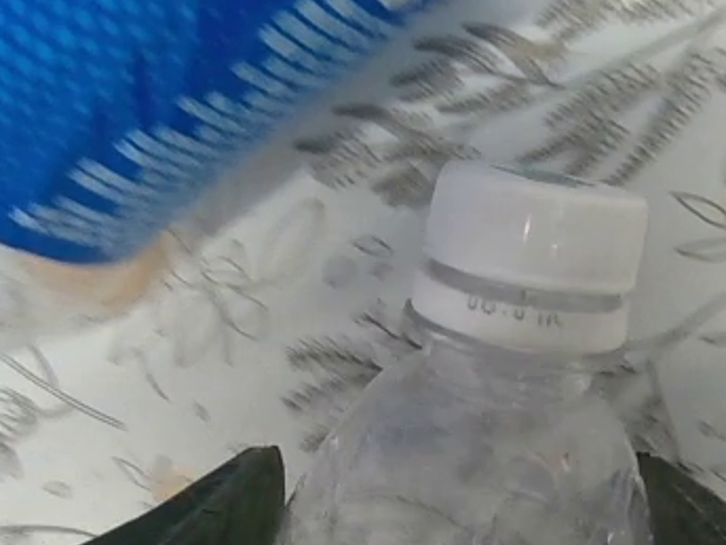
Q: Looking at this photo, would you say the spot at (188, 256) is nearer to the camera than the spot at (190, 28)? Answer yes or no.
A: No
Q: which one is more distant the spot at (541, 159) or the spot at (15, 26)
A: The spot at (541, 159)
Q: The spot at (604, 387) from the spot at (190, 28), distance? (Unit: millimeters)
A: 90 mm
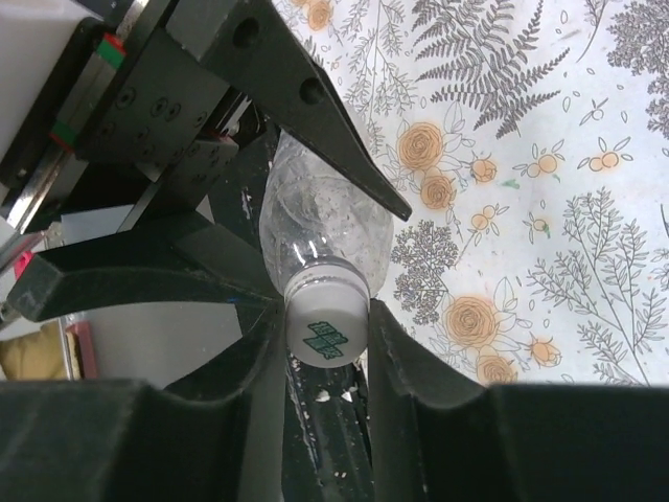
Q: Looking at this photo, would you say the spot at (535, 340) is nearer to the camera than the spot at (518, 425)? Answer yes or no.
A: No
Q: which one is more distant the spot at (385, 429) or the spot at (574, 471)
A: The spot at (385, 429)
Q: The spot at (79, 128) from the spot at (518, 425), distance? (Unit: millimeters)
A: 112 mm
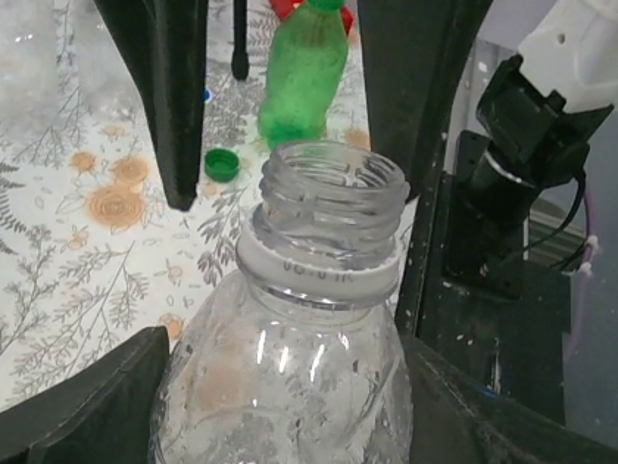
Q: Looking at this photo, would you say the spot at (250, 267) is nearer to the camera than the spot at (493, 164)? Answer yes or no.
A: Yes
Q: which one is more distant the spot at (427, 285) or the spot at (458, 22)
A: The spot at (427, 285)
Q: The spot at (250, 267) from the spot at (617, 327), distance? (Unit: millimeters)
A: 485 mm
